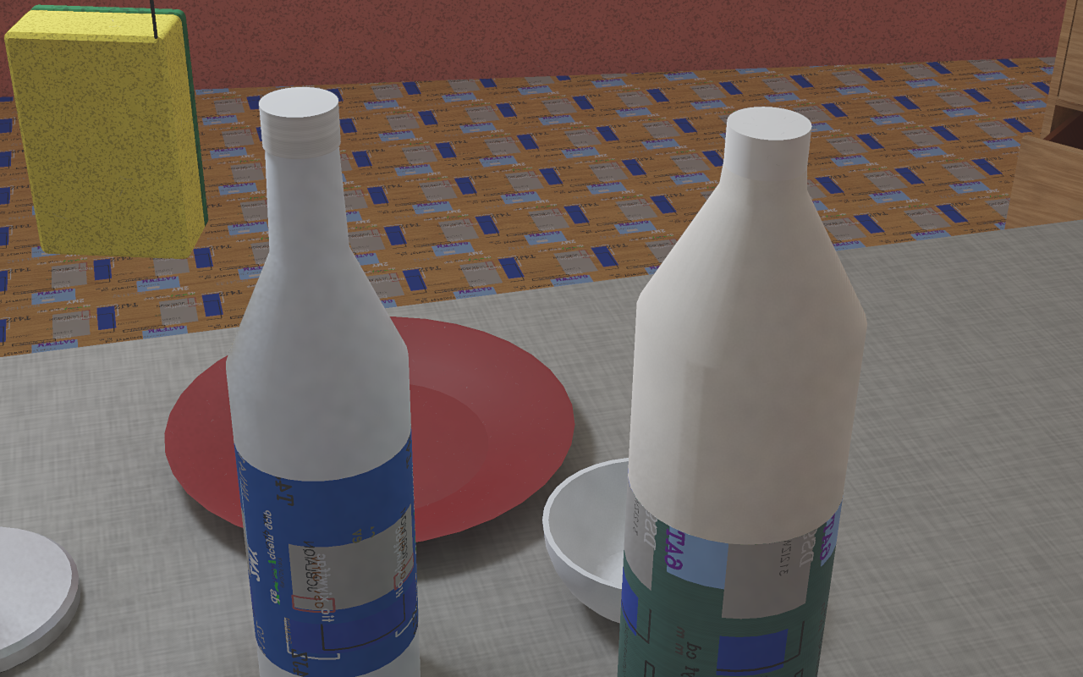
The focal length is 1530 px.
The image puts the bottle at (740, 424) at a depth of 562 millimeters.
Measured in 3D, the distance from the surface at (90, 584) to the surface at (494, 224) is 2235 millimeters.
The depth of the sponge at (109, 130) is 634 millimeters.
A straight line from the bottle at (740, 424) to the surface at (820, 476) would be 45 millimeters long.
